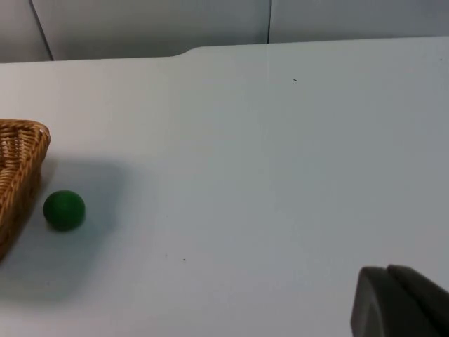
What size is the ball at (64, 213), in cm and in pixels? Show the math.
Physical span ≈ 4.8 cm
Edges: (61, 190), (67, 231)
Span in the image = √((67 − 61)² + (231 − 190)²) = 41 px
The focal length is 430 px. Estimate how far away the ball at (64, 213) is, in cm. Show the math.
Depth = focal length × physical span ÷ span in the image = 430 × 4.8 ÷ 41 = 50.3 cm
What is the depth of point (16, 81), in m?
0.71
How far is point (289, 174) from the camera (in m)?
0.54
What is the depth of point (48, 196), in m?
0.53
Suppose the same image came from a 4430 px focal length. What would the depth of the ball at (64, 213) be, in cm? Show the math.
Depth = focal length × physical span ÷ span in the image = 4430 × 4.8 ÷ 41 = 518.6 cm
